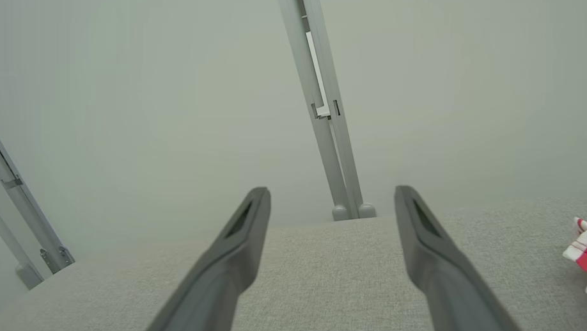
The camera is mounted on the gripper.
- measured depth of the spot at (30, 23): 84 cm
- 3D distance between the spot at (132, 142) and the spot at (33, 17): 39 cm
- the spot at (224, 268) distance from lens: 8 cm
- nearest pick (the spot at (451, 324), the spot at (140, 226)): The spot at (451, 324)
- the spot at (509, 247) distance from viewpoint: 31 cm
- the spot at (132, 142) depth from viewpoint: 89 cm
